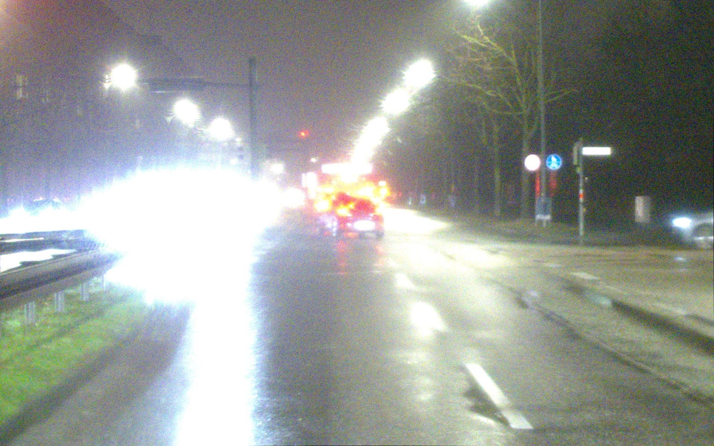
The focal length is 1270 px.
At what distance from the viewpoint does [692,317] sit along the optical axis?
15.8 meters

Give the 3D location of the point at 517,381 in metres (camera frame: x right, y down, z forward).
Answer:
(1.38, 1.37, 10.76)

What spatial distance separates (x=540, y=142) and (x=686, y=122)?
2213 cm

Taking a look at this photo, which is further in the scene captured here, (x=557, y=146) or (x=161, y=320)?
(x=557, y=146)

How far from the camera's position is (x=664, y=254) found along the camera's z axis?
30428mm

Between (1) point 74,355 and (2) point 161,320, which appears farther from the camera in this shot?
(2) point 161,320

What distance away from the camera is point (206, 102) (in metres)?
41.8

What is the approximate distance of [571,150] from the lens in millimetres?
52582

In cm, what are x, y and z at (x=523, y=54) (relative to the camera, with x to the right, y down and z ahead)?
(762, -737, 5767)

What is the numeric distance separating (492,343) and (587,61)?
41480 mm

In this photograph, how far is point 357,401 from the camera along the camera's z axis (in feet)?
31.5

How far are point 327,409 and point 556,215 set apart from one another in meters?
44.2

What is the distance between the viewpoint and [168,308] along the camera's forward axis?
50.8 ft

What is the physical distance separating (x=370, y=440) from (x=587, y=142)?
45.6 metres

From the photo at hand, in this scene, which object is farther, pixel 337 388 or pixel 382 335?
pixel 382 335

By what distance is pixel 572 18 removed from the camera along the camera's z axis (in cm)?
5896

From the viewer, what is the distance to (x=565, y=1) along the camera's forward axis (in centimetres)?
5564

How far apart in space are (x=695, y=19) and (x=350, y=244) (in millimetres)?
34574

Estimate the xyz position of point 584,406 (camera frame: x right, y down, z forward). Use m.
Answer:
(1.71, 1.39, 9.48)

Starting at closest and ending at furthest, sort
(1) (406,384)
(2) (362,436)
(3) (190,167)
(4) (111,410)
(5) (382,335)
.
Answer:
1. (2) (362,436)
2. (4) (111,410)
3. (1) (406,384)
4. (5) (382,335)
5. (3) (190,167)

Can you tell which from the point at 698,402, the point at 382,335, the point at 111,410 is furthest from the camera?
the point at 382,335

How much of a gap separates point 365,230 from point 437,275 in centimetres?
1974

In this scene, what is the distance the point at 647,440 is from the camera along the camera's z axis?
813 cm
